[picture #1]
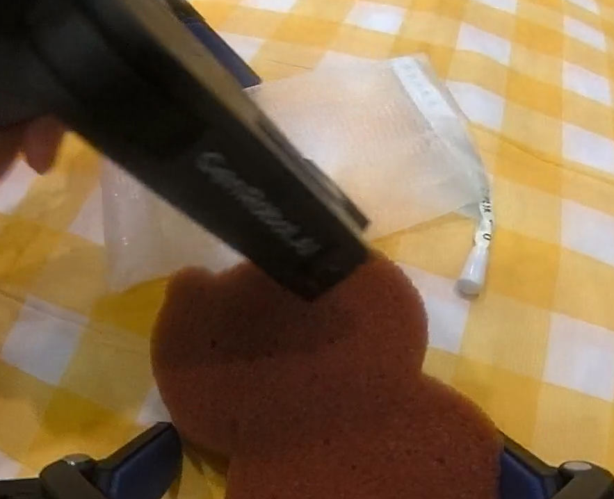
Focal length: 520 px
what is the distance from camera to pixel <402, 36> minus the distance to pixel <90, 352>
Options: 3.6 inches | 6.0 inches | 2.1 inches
3.6 inches

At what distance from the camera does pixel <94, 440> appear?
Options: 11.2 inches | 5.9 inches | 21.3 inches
5.9 inches

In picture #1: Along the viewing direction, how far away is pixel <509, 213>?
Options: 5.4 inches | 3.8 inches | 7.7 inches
7.7 inches

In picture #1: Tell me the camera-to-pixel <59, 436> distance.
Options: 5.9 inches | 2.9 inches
5.9 inches

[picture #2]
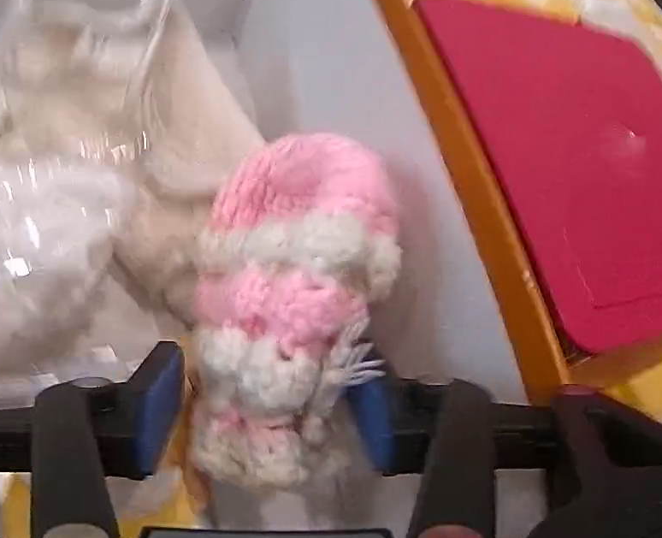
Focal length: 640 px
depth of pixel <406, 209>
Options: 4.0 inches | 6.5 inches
6.5 inches

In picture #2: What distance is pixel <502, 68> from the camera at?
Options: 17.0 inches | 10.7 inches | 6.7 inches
6.7 inches

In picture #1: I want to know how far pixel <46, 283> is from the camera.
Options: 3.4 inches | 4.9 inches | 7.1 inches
7.1 inches

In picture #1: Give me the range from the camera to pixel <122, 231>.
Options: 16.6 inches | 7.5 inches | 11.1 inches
7.5 inches

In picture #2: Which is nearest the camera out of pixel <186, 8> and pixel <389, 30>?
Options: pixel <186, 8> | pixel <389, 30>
pixel <389, 30>

